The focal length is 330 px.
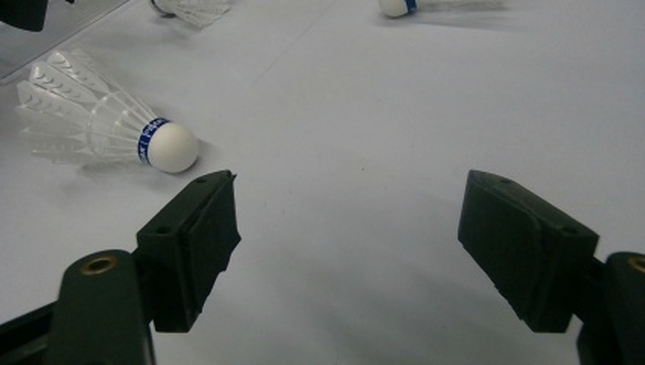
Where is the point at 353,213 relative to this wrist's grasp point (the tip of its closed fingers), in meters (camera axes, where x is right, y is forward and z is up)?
(0.005, 0.028, -0.007)

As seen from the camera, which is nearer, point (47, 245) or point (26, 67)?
point (47, 245)

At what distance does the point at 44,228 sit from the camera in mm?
169

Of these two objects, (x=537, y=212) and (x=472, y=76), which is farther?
(x=472, y=76)

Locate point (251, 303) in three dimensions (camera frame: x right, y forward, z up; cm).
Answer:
(-2.6, 12.4, -4.6)

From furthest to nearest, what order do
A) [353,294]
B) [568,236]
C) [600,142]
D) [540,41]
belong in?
[540,41] → [600,142] → [353,294] → [568,236]

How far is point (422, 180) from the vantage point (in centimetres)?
14.4

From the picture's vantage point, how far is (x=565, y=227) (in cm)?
6.5

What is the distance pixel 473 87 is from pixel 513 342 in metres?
0.126

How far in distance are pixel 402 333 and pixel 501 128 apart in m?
0.105

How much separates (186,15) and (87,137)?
0.195 m

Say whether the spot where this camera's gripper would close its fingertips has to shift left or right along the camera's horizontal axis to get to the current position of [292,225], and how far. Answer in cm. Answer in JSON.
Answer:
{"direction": "left", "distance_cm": 2.1}

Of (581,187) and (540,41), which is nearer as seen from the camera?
(581,187)

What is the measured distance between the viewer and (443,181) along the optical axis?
0.142 meters

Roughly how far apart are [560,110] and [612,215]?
58mm

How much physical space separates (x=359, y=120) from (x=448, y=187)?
0.196ft

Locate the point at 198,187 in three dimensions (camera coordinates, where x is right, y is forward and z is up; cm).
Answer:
(-3.1, 8.3, -0.1)

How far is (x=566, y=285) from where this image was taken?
0.215ft

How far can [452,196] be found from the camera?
137 millimetres

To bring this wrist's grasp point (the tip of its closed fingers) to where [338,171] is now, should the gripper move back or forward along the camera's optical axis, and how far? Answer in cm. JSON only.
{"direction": "forward", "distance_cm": 4.4}

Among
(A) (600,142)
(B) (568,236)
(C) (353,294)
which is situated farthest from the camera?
(A) (600,142)

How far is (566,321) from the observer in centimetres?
6.9

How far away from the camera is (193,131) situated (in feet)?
0.640

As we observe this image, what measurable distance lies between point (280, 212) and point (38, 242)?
0.411ft

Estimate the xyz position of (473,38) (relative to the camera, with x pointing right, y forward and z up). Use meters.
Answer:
(0.093, 0.201, 0.088)

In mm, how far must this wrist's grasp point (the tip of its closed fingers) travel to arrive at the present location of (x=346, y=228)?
27

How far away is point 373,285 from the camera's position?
12.0cm
